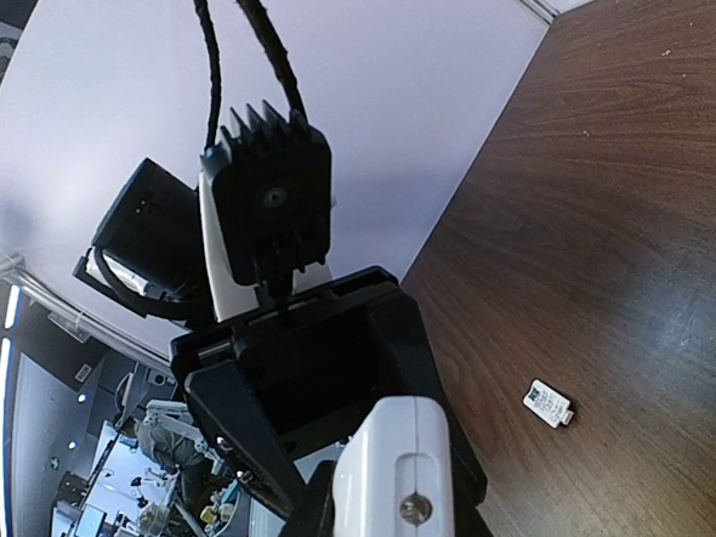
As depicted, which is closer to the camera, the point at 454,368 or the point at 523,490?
the point at 523,490

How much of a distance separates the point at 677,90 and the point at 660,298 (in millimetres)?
221

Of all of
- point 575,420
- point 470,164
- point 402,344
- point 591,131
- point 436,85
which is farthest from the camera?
point 470,164

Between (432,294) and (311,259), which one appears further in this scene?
(432,294)

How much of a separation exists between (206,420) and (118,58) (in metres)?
0.768

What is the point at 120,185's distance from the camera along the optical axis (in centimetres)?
67.4

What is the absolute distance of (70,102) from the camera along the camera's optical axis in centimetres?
61.7

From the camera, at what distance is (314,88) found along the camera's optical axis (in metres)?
0.673

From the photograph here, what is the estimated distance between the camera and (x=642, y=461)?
19.9 centimetres

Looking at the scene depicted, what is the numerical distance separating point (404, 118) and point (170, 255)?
605 mm

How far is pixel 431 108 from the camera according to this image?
0.706 metres

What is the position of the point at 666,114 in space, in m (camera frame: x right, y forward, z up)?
(0.294, 0.296, 0.146)

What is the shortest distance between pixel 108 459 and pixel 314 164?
175.71 inches

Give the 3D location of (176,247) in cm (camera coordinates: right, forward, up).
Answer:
(-9.0, 19.1, 1.0)

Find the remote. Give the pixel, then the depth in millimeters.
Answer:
(395, 456), 62 millimeters

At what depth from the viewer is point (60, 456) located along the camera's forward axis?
11.541ft

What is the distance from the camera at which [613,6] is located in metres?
0.450

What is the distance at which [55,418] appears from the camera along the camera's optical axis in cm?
373.5
